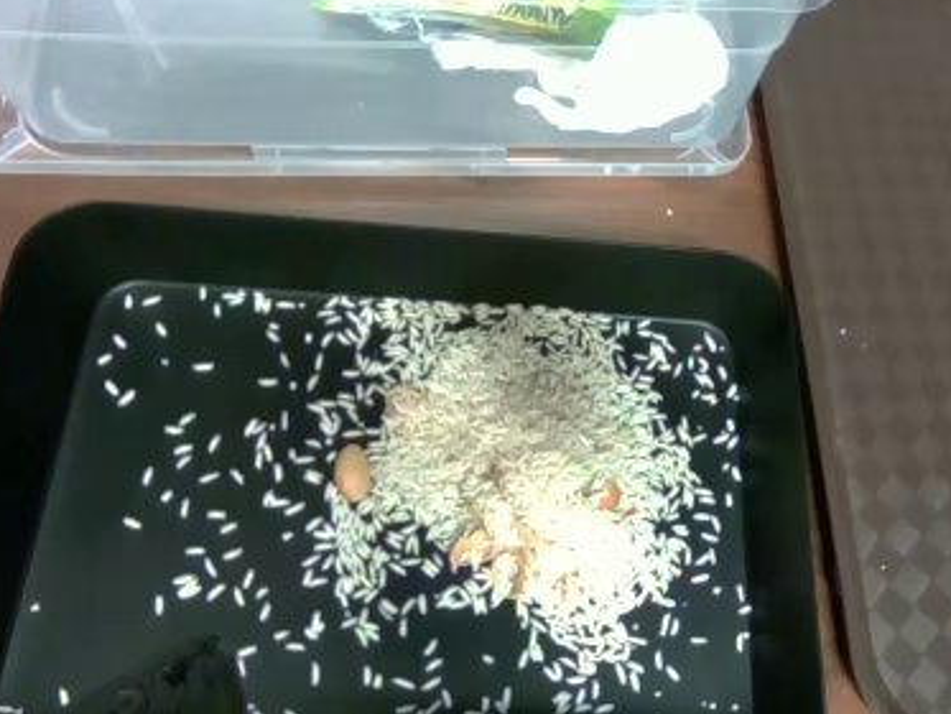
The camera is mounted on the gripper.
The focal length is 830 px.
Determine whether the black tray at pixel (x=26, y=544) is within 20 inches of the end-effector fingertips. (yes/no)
yes
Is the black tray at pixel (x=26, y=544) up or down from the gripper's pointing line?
down
